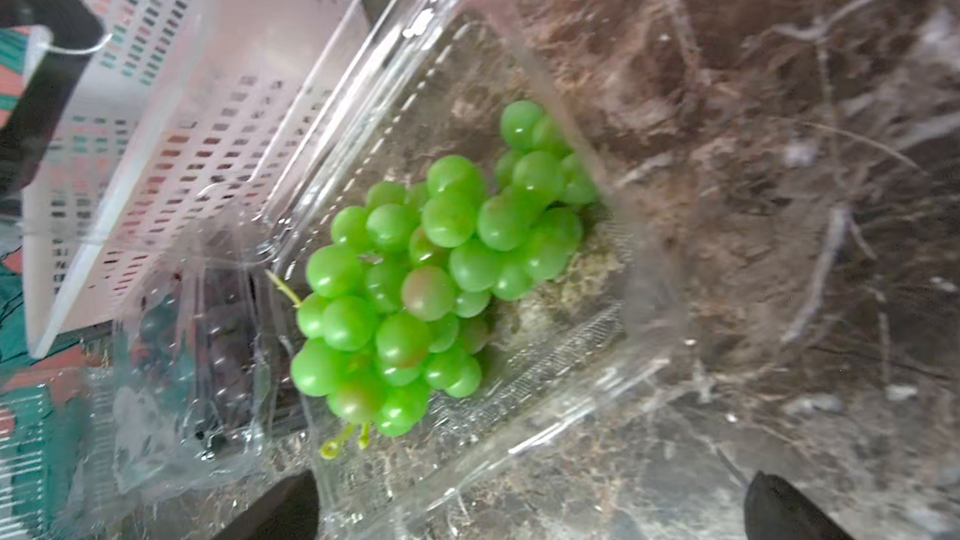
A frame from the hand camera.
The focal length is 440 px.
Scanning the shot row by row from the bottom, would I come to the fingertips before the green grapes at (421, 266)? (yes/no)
Yes.
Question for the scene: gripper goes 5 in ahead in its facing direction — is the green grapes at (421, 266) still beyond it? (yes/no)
No.
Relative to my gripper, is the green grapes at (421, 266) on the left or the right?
The green grapes at (421, 266)? left.
